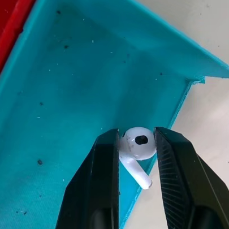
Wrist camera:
Say the depth of the white earbud at column 137, row 142. -> I'd estimate 3.9 inches.
How much distance separates the camera from the spot at column 25, row 40? -> Close to 3.0 inches.
What distance separates the spot at column 208, row 55 from the camera? -> I'd estimate 3.2 inches.
Find how much deeper the spot at column 35, row 125 is than the spot at column 10, row 21 in this image. -> The spot at column 35, row 125 is farther by 1.2 inches.
Find the distance between the spot at column 227, row 157 and the camera. -> 5.5 inches from the camera.
Camera-to-spot at column 90, row 116 range? -> I'd estimate 4.3 inches.
Depth to the spot at column 173, row 3, please. -> Looks like 4.3 inches.
Can you measure the spot at column 25, row 40 to the white earbud at column 137, row 142? -> Around 2.3 inches, point to point.
